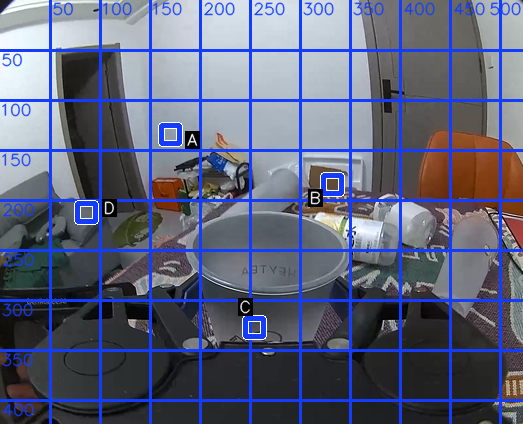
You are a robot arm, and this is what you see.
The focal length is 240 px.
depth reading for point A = 2.3 metres
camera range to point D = 1.3 metres
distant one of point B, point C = Point B
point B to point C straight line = 1.7 metres
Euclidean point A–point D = 1.2 metres
